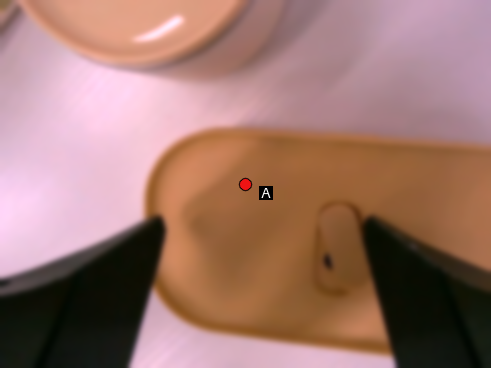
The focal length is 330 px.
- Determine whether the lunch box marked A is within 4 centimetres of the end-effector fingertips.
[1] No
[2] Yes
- [2] Yes
